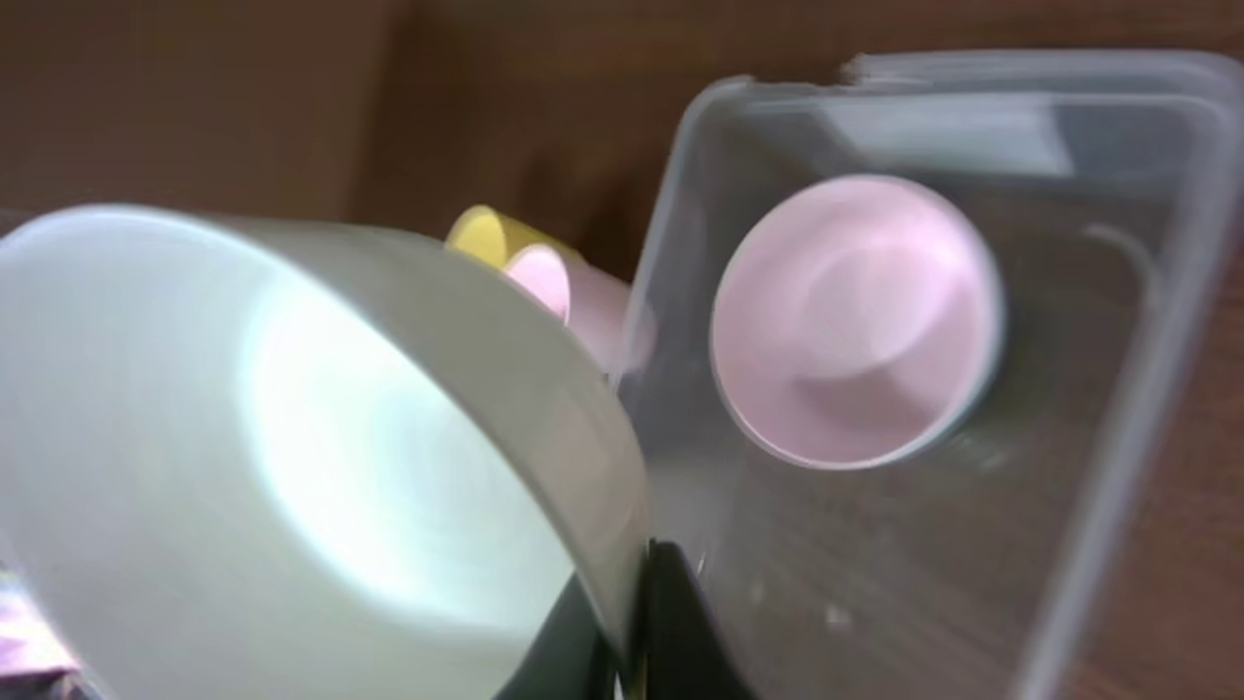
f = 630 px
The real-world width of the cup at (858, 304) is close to 4.4 in.
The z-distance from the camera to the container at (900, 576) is 11.0 in.
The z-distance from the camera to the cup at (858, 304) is 10.6 in.
